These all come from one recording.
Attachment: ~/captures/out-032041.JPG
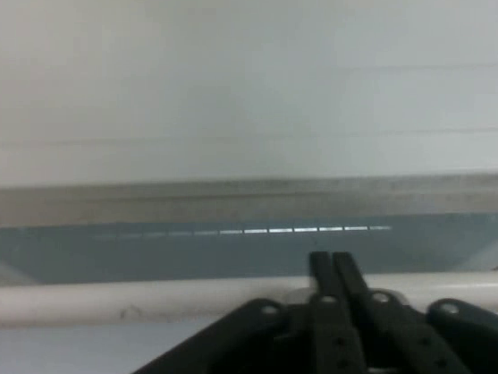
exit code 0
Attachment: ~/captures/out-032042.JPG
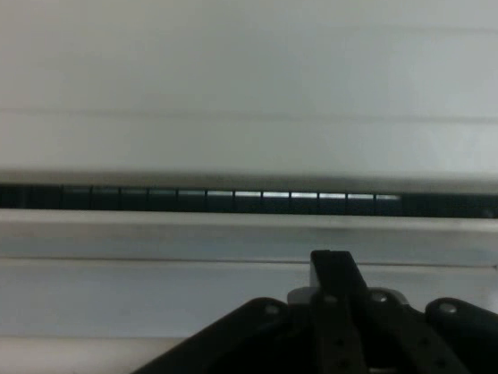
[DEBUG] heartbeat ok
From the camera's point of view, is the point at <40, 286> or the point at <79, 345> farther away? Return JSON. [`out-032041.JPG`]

{"answer": "point at <79, 345>"}

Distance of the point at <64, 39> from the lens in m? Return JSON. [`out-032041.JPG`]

{"answer_m": 0.268}

